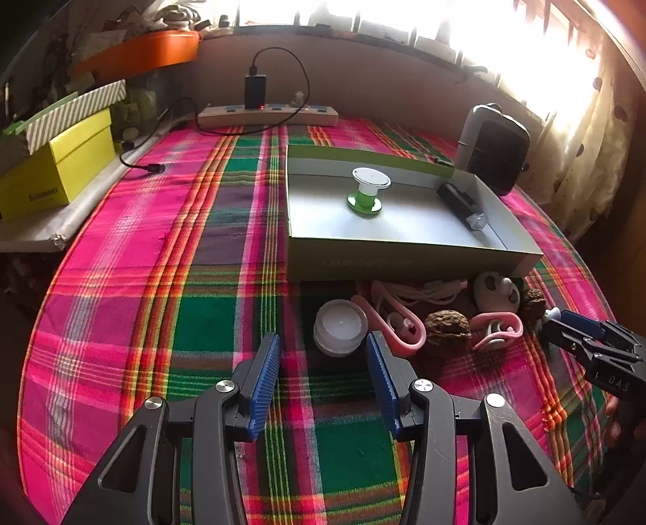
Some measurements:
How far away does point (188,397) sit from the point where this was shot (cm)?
Roughly 10.1 cm from the viewpoint.
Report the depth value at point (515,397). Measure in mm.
Its depth is about 116 mm.
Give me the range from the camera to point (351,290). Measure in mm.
Estimated at 159 mm.
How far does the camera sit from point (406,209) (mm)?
About 231 mm from the camera.
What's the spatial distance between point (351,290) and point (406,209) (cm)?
About 12.2 cm apart.
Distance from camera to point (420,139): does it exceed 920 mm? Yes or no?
no
